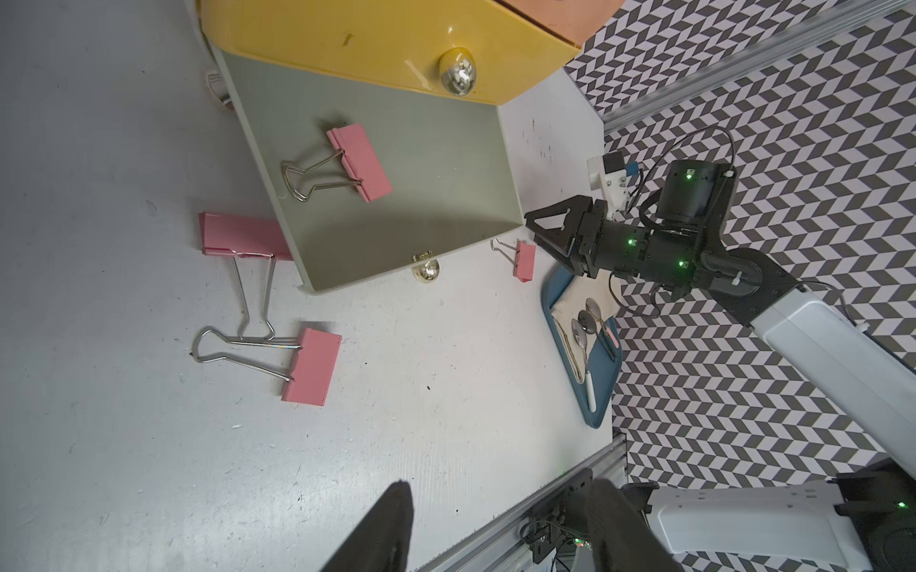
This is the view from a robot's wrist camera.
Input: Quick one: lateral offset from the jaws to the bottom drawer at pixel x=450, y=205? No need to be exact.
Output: Left: 3 cm
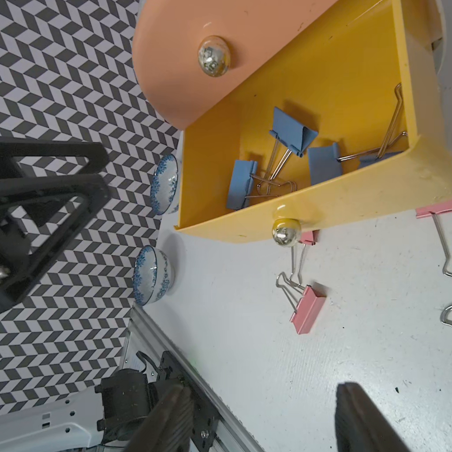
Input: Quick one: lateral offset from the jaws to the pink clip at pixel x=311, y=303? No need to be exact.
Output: Right: 8 cm
